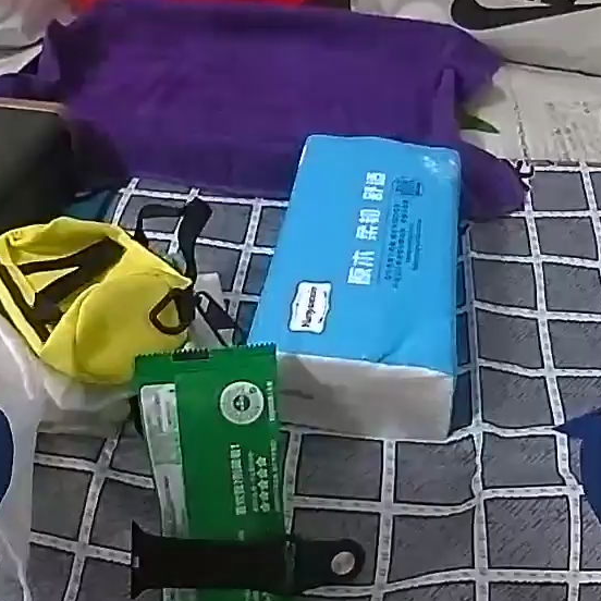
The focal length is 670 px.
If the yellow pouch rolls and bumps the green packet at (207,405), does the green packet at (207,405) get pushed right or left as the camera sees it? right
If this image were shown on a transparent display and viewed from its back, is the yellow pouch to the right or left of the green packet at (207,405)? right
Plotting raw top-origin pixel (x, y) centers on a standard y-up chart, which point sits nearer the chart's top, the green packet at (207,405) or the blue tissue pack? the green packet
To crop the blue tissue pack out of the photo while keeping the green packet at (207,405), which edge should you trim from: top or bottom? top
